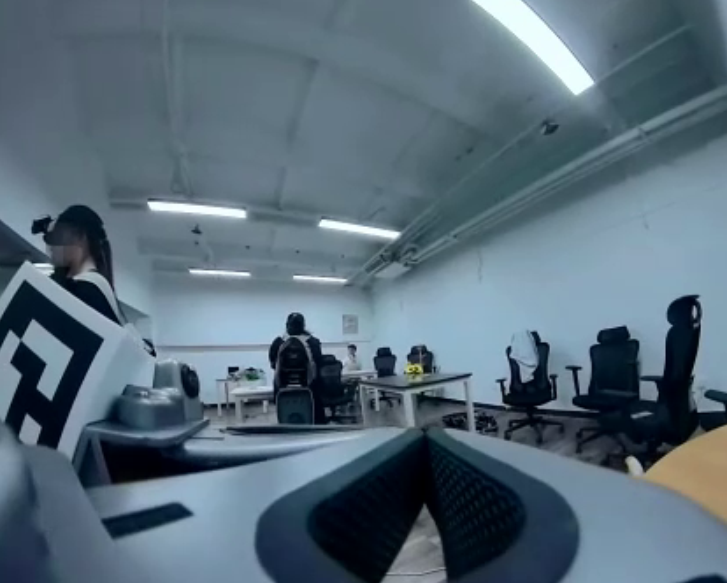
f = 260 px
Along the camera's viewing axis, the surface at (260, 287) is 6.596 m out.
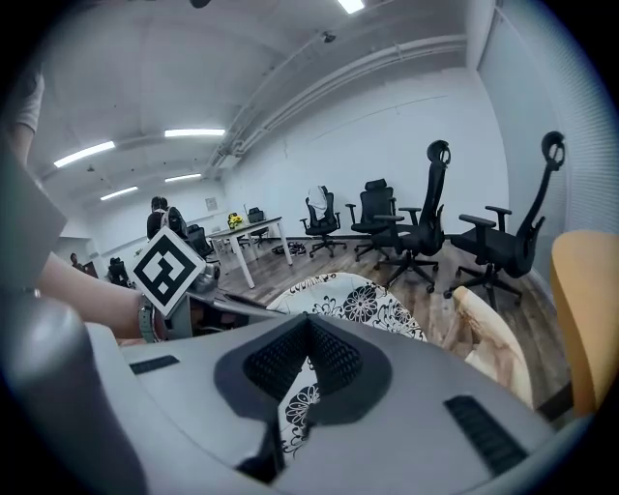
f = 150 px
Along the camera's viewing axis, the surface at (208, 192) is 4.993 m out.
